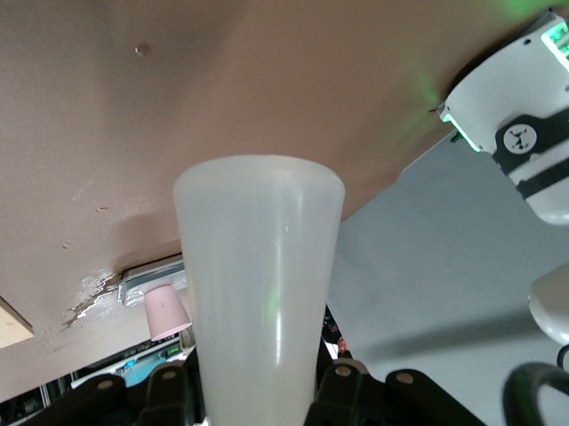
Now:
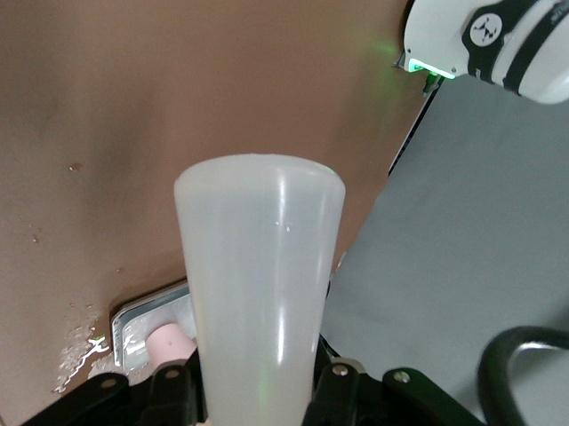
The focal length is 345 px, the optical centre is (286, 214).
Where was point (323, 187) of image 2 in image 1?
moved
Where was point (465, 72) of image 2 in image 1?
[489, 152]
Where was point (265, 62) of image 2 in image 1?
[292, 127]
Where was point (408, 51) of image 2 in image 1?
[448, 108]
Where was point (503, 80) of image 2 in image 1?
[519, 182]
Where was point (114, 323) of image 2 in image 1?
[121, 284]
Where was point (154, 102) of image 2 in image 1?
[178, 166]
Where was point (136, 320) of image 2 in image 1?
[139, 286]
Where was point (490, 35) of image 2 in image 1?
[520, 146]
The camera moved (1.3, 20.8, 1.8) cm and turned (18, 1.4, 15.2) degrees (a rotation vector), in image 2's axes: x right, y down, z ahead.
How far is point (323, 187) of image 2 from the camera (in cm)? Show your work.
Match in image 1: it moved, so can't triangulate
Estimated depth ≈ 12.9 cm
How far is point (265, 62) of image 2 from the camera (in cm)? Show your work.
Match in image 1: (292, 127)
Lens distortion: small
Corrected for the turn = (292, 127) rotated by (-18, -1.4, -15.2) degrees = (275, 238)
Disparity in y = 238 − 62 = 176 px
Pixels from centre = 238 − 214 = 24 px
Depth = (focal length × move down − pixels from centre × move ahead) ÷ disparity = (345 × 20.8 − 24 × 1.8) ÷ 176 = (7176 − 43.2) ÷ 176 = 7132.8 ÷ 176 = 40.5 cm
